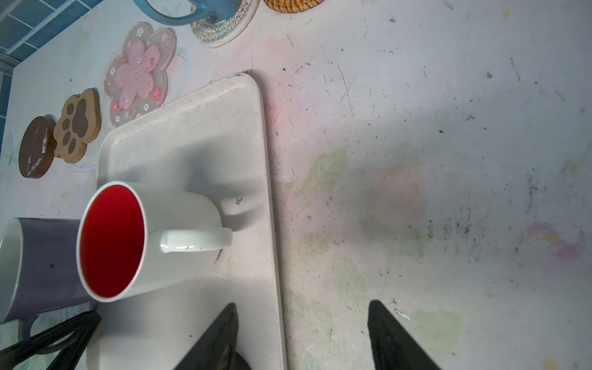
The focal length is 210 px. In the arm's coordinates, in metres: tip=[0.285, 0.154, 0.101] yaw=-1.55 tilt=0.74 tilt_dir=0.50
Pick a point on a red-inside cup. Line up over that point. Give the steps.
Red-inside cup: pixel (112, 230)
Where the gripper would land: (340, 274)
Gap right in the image ≈ -0.187 m
Gap up in the image ≈ 0.037 m
Image right, in the arm's axes = (cos(yaw), sin(yaw)) = (cos(-1.55), sin(-1.55)) = (0.021, -1.000)
Image up, in the arm's axes = (-sin(yaw), cos(yaw)) = (1.000, 0.021)
Move = gap right · image right + gap up · image up = -0.187 · (0.021, -1.000) + 0.037 · (1.000, 0.021) = (0.033, 0.188) m
Goal = tip + move = (0.285, 0.154) + (0.033, 0.188) = (0.318, 0.342) m
Distance to move = √(0.033² + 0.188²) = 0.191 m
Lined up already (within 0.02 m)? 0.191 ≥ 0.02, so no
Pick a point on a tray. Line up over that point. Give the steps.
Tray: pixel (194, 147)
Where the gripper would land: (340, 274)
Gap right in the image ≈ -0.168 m
Gap up in the image ≈ 0.129 m
Image right, in the arm's axes = (cos(yaw), sin(yaw)) = (cos(-1.55), sin(-1.55)) = (0.021, -1.000)
Image up, in the arm's axes = (-sin(yaw), cos(yaw)) = (1.000, 0.021)
Move = gap right · image right + gap up · image up = -0.168 · (0.021, -1.000) + 0.129 · (1.000, 0.021) = (0.125, 0.171) m
Goal = tip + move = (0.285, 0.154) + (0.125, 0.171) = (0.410, 0.325) m
Distance to move = √(0.125² + 0.171²) = 0.212 m
Lined up already (within 0.02 m)? 0.212 ≥ 0.02, so no
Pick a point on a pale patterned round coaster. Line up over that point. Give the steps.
Pale patterned round coaster: pixel (214, 32)
Where the gripper would land: (340, 274)
Gap right in the image ≈ -0.141 m
Gap up in the image ≈ 0.261 m
Image right, in the arm's axes = (cos(yaw), sin(yaw)) = (cos(-1.55), sin(-1.55)) = (0.021, -1.000)
Image up, in the arm's axes = (-sin(yaw), cos(yaw)) = (1.000, 0.021)
Move = gap right · image right + gap up · image up = -0.141 · (0.021, -1.000) + 0.261 · (1.000, 0.021) = (0.258, 0.146) m
Goal = tip + move = (0.285, 0.154) + (0.258, 0.146) = (0.543, 0.300) m
Distance to move = √(0.258² + 0.146²) = 0.296 m
Lined up already (within 0.02 m)? 0.296 ≥ 0.02, so no
